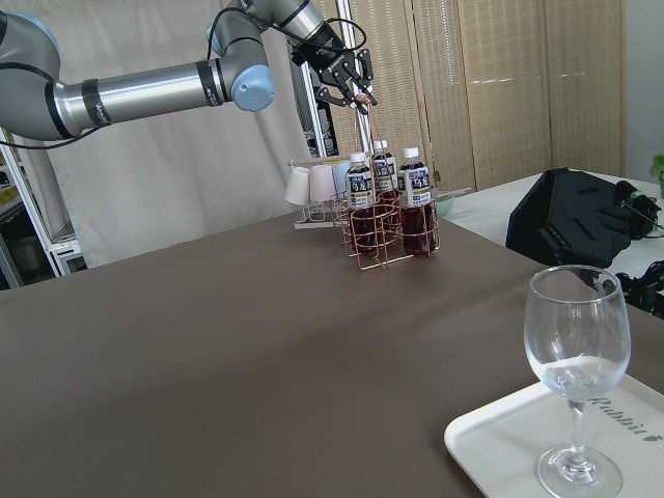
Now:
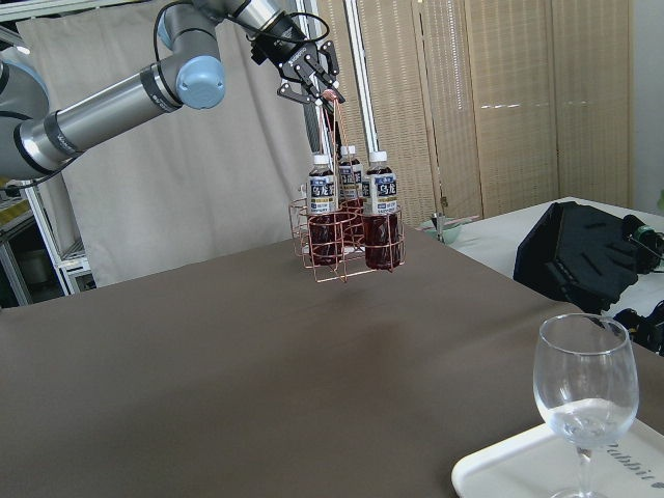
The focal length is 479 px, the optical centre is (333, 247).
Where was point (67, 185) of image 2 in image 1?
[55, 167]
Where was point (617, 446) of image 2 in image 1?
[610, 403]
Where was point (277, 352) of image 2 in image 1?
[270, 324]
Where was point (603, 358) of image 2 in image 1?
[594, 308]
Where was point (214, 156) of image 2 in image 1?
[203, 134]
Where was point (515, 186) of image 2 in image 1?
[507, 159]
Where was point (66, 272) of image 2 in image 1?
[57, 255]
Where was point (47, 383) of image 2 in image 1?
[39, 362]
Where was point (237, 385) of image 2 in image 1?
[230, 357]
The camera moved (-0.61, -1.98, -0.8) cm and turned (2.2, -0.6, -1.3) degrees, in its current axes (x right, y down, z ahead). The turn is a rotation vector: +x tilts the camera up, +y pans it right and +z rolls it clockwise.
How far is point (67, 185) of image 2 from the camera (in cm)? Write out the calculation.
Same point in image 1: (55, 167)
Lens distortion: small
With the camera's turn undone = (55, 167) rotated by (-2.2, 0.6, 1.3) degrees = (65, 180)
Parallax in y = 180 - 185 = -5 px, too small to triangulate
Depth by eye ≈ 191.7 cm
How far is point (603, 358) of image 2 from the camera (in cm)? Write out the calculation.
Same point in image 1: (594, 308)
Lens distortion: small
With the camera's turn undone = (594, 308) rotated by (-2.2, 0.6, 1.3) degrees = (600, 333)
Parallax in y = 333 - 358 = -25 px
Pixels from centre = 333 - 247 = 86 px
Depth = (focal length · move down - pixels from centre · move ahead) / parallax = (479 · (-1.98) - 86 · (-0.8)) / (-25) = (-948.42 - (-68.8)) / (-25) = -879.62 / (-25) = 35.2 cm
